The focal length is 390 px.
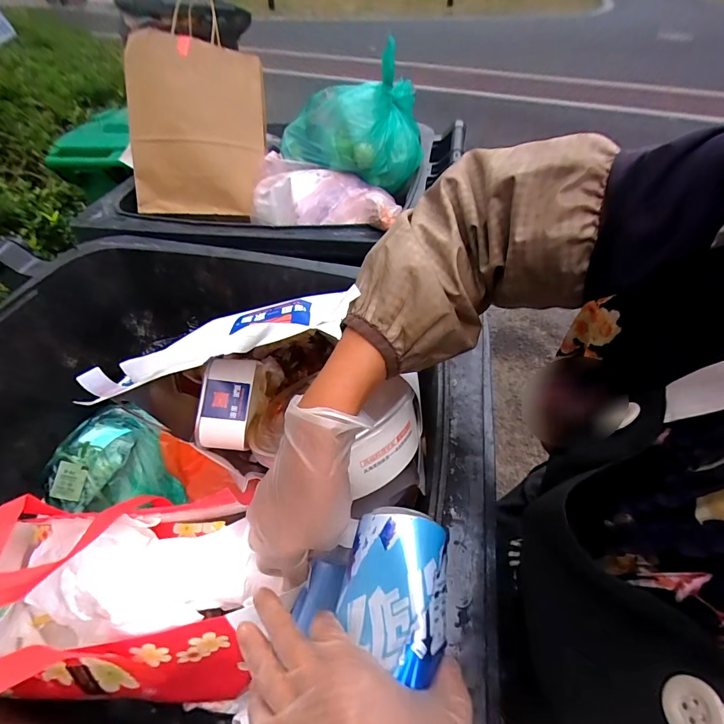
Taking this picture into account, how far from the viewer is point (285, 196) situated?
0.681 metres

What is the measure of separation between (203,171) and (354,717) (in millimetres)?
791

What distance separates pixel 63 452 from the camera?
1.544ft

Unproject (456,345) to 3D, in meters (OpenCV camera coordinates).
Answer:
(0.070, -0.012, 0.288)

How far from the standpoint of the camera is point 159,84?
0.654 metres

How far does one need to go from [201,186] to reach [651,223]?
737 mm

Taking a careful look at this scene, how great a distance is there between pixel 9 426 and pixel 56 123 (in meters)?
1.838

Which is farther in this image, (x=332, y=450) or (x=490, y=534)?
(x=490, y=534)

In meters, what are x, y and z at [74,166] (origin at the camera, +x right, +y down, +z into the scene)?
(-0.719, -0.487, 0.969)

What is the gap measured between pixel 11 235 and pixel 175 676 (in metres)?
1.617

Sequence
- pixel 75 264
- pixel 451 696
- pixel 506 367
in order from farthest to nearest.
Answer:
pixel 506 367
pixel 75 264
pixel 451 696

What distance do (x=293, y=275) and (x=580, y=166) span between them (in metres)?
0.422

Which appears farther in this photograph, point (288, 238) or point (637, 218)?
point (288, 238)

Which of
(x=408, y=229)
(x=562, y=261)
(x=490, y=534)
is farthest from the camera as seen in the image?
(x=490, y=534)

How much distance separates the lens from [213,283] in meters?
0.619

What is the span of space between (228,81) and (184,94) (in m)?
0.080

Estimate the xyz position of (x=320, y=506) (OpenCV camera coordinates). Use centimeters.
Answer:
(-2.7, 9.4, 25.3)

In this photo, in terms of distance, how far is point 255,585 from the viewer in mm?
328

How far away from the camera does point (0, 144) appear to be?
1.576 meters

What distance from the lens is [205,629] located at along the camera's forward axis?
0.988 feet

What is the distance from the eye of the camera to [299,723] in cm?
18.9

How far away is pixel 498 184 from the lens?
0.250 metres

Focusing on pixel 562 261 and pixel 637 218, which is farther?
pixel 562 261
